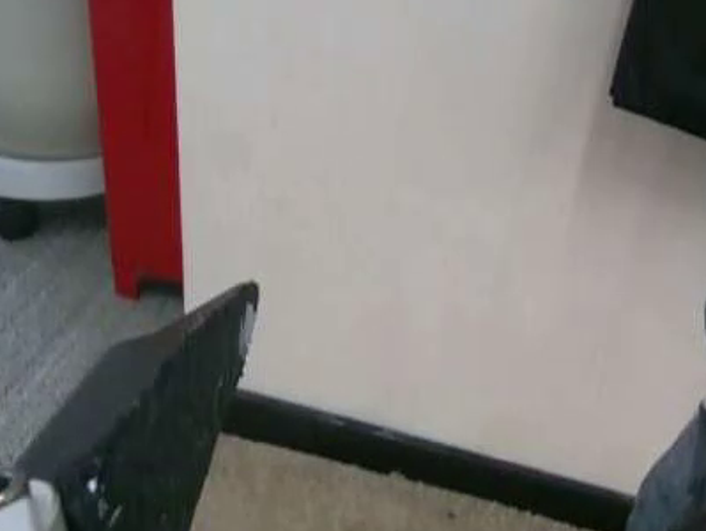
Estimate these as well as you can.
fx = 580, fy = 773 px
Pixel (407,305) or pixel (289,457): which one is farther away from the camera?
pixel (289,457)
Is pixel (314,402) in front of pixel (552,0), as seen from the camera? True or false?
False
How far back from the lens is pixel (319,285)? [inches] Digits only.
24
